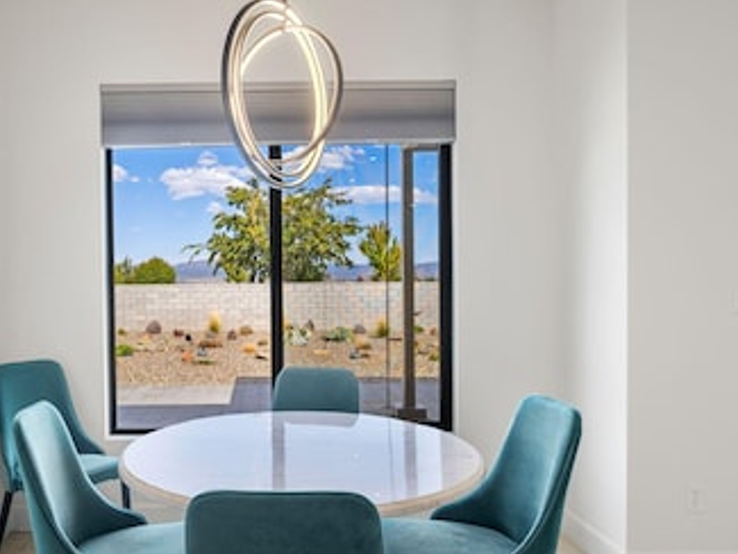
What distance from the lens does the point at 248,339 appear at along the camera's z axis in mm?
3696

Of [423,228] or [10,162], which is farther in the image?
[423,228]

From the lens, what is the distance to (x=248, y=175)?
3710mm

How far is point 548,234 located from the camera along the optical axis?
146 inches

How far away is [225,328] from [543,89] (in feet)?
6.93

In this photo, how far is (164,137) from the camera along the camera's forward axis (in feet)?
11.1

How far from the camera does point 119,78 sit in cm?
334

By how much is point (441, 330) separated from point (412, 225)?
1.99 ft

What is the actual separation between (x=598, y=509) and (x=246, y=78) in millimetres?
2700

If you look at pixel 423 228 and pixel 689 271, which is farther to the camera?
pixel 423 228

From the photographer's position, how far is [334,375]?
2931 mm

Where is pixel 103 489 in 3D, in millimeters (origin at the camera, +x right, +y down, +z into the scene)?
(-1380, 1105, 3239)

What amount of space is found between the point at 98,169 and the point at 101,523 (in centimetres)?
197

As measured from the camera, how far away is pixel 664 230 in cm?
305

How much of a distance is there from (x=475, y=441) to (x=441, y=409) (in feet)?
0.92

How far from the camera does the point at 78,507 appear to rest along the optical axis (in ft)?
6.40

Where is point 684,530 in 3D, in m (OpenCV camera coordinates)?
(1.29, 1.07, 3.03)

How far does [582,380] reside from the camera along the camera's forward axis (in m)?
3.44

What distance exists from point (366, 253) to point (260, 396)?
39.8 inches

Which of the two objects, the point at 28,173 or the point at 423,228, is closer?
the point at 28,173

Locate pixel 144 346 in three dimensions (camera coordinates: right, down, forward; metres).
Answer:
(-1.27, 0.39, 3.59)
